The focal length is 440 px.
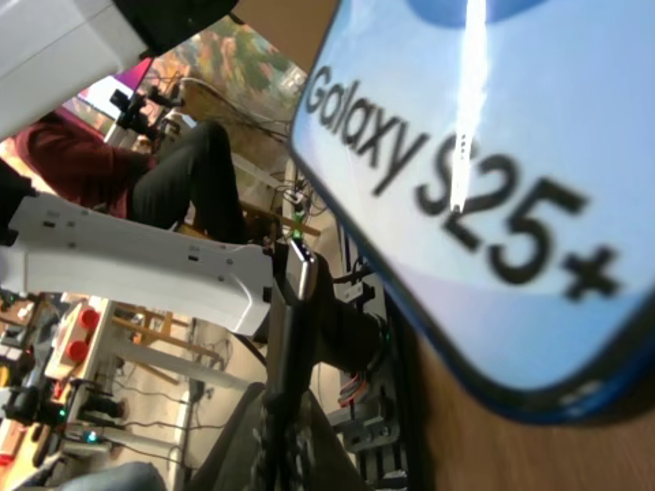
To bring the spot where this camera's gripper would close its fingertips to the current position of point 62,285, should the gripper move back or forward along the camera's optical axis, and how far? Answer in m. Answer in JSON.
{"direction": "forward", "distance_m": 0.219}

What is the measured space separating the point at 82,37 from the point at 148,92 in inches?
93.67

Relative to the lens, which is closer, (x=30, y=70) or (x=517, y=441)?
(x=30, y=70)

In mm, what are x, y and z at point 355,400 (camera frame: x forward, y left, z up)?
(444, -27, -154)

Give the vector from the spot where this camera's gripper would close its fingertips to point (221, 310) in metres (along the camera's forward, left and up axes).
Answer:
(0.264, 0.078, -0.019)

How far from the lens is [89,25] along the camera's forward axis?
19.5 centimetres

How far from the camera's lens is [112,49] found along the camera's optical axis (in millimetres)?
204

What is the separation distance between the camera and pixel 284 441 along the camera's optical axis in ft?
0.231

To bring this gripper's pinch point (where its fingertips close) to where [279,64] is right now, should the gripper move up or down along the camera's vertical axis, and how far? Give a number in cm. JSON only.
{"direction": "up", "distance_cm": 121.6}

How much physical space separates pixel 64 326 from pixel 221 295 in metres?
1.450

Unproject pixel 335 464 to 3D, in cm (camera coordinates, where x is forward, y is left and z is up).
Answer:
(6.1, -0.1, -3.0)

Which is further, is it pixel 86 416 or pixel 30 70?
pixel 86 416

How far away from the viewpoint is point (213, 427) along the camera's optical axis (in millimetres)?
2346

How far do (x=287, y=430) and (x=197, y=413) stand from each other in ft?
9.068

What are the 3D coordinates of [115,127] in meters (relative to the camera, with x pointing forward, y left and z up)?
(2.201, 1.102, 0.613)

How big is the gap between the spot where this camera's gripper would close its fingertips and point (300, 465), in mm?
34

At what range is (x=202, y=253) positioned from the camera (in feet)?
1.146

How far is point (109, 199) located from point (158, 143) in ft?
2.023

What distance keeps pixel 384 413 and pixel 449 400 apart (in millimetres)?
59

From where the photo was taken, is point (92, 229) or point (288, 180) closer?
point (92, 229)

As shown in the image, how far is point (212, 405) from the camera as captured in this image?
2.465 meters

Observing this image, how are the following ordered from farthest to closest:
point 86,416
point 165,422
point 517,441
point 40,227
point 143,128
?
point 165,422 > point 143,128 > point 86,416 > point 517,441 > point 40,227

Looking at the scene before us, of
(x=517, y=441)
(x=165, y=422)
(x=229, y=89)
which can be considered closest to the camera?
(x=517, y=441)

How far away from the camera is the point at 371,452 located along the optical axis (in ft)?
1.373

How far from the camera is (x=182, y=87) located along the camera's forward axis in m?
2.504

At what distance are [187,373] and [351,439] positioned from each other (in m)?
1.661

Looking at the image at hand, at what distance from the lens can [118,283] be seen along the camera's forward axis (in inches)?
12.77
